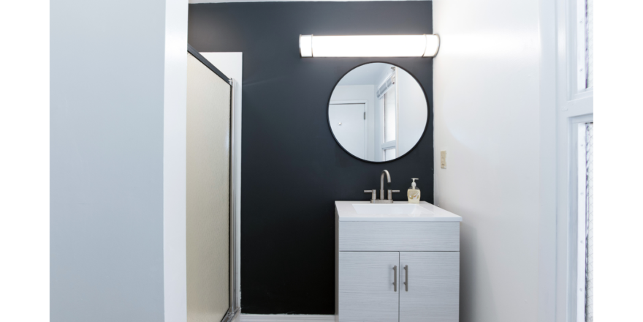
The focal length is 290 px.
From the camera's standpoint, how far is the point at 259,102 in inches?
69.7

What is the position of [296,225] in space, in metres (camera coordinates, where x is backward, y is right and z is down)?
(-1.77, -0.16, 0.40)

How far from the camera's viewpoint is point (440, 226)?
4.05 ft

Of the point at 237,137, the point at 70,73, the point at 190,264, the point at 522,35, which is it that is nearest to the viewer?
the point at 70,73

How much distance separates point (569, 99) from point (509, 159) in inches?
11.3

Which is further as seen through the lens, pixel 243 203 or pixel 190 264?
pixel 243 203

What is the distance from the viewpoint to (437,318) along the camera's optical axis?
1231mm

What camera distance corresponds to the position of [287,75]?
1776 mm

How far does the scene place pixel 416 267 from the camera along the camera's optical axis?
123cm

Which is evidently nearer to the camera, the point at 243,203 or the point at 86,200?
the point at 86,200

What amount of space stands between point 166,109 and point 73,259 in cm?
41

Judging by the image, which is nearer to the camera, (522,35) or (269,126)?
(522,35)

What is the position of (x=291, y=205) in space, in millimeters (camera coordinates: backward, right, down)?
(-1773, -182, 272)

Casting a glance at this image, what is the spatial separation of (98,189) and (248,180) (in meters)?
1.11

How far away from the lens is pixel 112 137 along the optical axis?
662 mm

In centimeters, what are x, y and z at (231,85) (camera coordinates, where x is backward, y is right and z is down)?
(-171, -53, -45)

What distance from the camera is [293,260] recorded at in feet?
5.79

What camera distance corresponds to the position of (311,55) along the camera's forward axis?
172 cm

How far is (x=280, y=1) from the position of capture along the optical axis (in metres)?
1.79

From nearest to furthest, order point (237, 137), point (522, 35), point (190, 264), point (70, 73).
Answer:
point (70, 73) → point (522, 35) → point (190, 264) → point (237, 137)

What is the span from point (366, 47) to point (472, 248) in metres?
1.19

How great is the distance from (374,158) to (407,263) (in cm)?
69

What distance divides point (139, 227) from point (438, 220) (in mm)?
1089
